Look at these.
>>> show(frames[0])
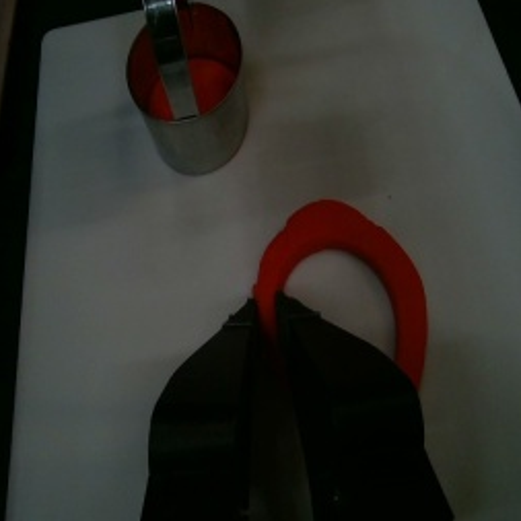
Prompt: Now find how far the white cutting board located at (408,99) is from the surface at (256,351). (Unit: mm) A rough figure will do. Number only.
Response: 136

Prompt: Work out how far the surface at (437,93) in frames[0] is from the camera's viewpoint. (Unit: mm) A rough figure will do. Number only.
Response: 180

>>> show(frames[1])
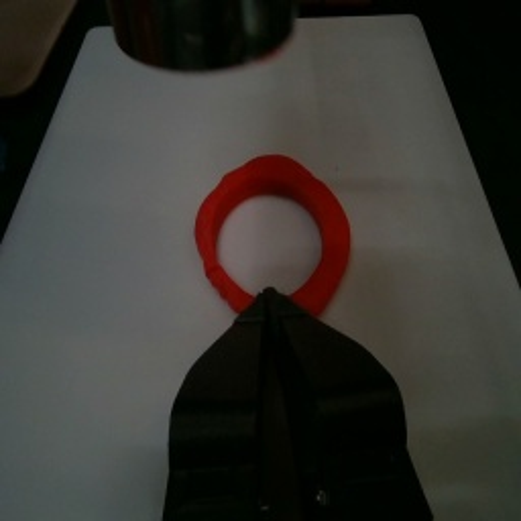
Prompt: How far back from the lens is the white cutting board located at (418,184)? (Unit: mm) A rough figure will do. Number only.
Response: 174

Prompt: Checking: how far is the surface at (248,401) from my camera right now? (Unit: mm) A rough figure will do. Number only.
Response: 74

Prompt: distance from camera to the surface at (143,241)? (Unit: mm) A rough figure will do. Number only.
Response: 169

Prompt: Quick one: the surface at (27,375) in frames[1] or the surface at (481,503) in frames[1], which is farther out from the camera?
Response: surface at (27,375) in frames[1]

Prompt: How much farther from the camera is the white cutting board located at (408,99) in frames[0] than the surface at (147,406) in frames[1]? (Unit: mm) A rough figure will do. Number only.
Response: 44

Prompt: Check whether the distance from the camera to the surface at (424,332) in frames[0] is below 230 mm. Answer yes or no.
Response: yes

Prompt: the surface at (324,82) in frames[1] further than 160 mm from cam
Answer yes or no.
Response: yes

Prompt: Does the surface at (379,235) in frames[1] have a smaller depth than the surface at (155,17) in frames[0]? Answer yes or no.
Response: no

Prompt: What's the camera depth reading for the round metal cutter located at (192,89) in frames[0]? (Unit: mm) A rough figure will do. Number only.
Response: 130

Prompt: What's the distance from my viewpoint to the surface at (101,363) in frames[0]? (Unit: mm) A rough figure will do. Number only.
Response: 152

